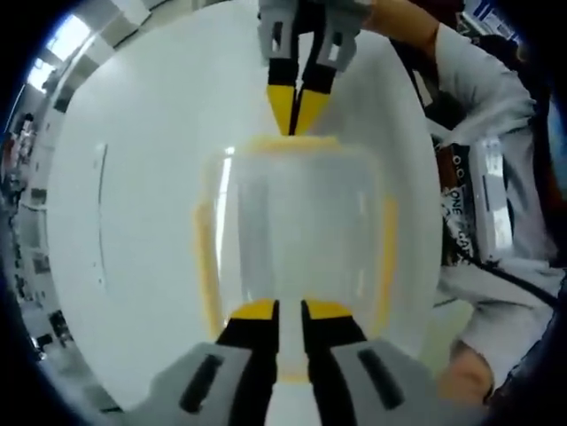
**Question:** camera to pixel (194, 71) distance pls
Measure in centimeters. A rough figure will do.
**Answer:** Somewhere near 21 cm.

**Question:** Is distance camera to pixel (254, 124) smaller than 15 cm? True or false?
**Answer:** false

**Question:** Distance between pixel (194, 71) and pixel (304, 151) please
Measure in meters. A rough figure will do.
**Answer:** The distance is about 0.24 m.

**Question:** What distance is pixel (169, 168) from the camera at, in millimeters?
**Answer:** Pixel (169, 168) sits about 206 mm away.

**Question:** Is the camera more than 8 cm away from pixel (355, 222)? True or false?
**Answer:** true

